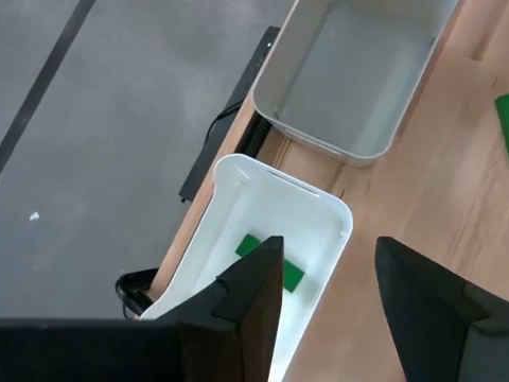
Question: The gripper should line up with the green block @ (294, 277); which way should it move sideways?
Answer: left

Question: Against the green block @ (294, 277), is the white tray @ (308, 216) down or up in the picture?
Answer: up

